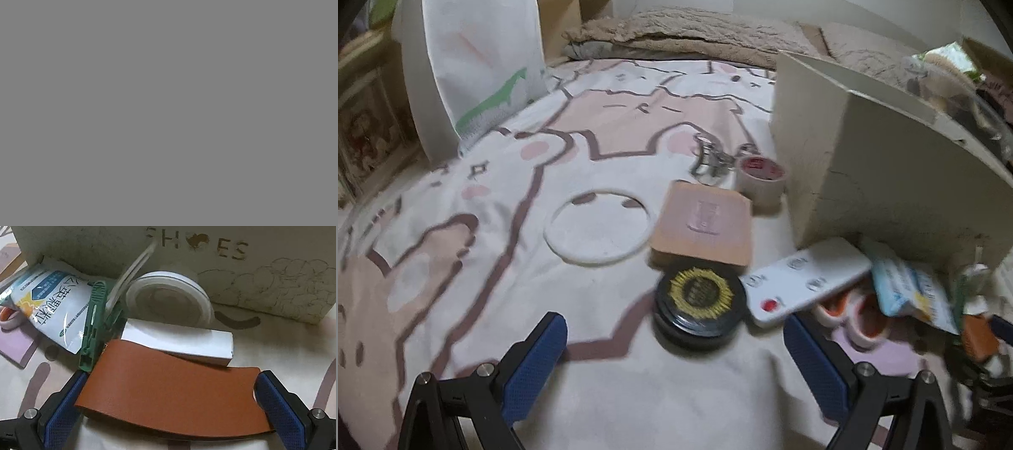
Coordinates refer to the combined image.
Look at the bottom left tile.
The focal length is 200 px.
Estimate the actual length of the round white lidded tub at [170, 301]. Use cm. Round it. Reply in plain English.
About 5 cm.

Report the depth value at the round white lidded tub at [170, 301]. Use cm. Round it. Reply in plain English.
11 cm.

From the blue-and-white pouch at [56, 304], how far is the brown leather wallet at [170, 399]? Use cm. Round it. Reply in plain English.
That's roughly 9 cm.

